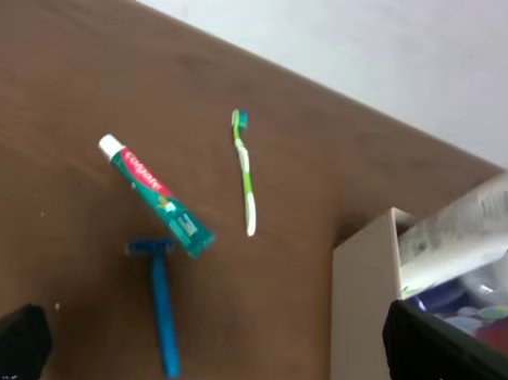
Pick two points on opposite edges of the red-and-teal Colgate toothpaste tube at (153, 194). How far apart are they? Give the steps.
Physical span ≈ 14.7 cm
Opposite edges: (101, 140), (204, 248)
Apparent span = √((204 − 101)² + (248 − 140)²) = 149 px
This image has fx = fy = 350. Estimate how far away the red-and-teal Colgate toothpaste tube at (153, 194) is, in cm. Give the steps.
Distance from the camera = focal length × physical span ÷ apparent span = 350 × 14.7 ÷ 149 = 34.5 cm
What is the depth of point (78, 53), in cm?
43.3
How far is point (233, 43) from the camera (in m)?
0.571
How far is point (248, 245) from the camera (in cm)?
35.7
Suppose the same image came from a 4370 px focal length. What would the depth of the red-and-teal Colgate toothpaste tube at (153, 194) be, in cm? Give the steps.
Distance from the camera = focal length × physical span ÷ apparent span = 4370 × 14.7 ÷ 149 = 431.1 cm
